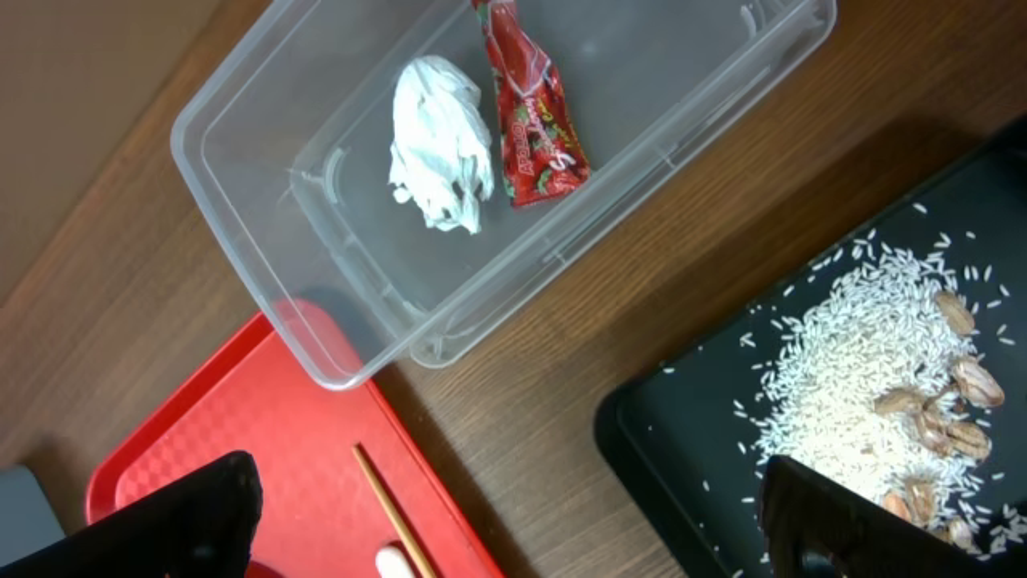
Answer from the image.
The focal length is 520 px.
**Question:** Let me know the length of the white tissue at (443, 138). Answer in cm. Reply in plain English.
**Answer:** Maybe 10.1 centimetres.

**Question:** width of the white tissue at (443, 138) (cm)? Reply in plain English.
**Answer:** Around 5.9 centimetres across.

